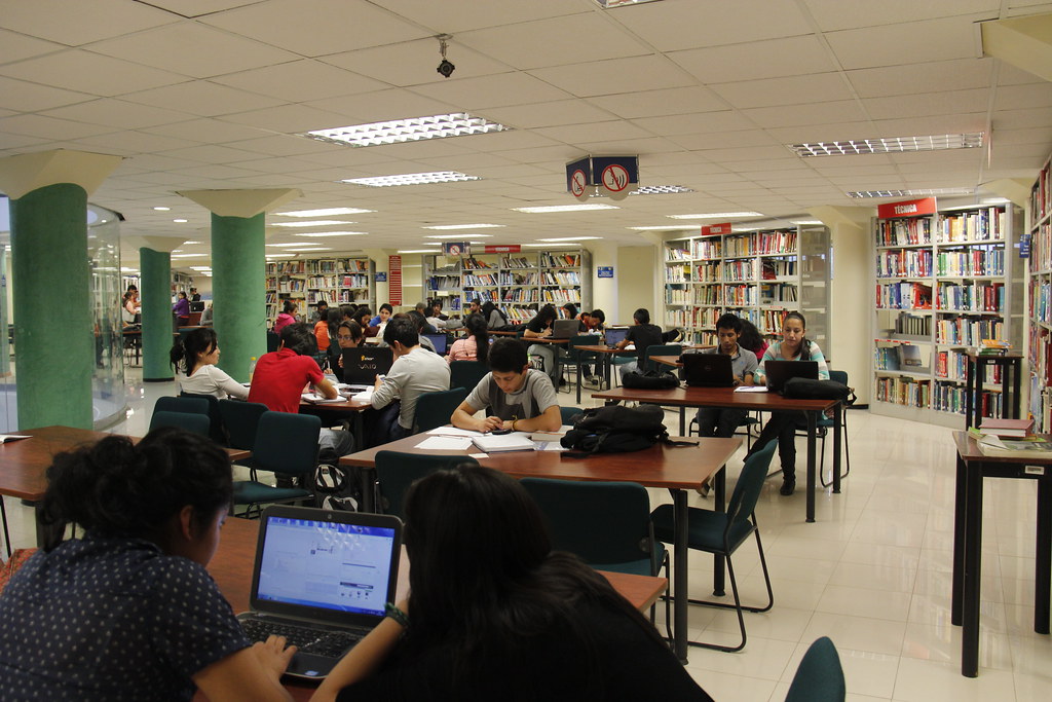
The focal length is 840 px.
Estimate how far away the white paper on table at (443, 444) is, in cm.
403.7
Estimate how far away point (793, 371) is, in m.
6.012
